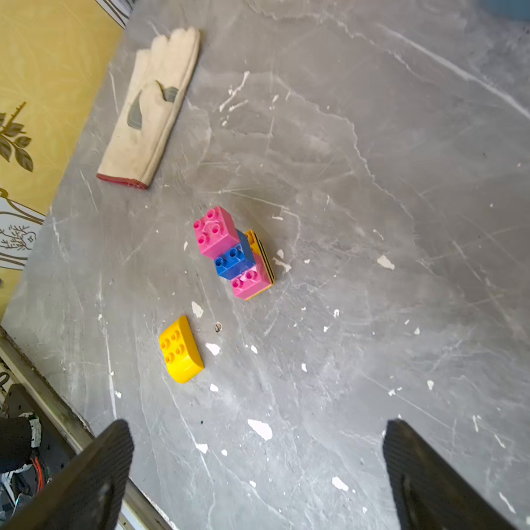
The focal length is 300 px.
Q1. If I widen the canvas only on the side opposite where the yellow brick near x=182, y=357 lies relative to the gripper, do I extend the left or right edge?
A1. right

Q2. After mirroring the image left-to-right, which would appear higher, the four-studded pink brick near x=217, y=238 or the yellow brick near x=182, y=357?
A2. the four-studded pink brick

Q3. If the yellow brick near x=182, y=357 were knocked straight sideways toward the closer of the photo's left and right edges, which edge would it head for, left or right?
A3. left

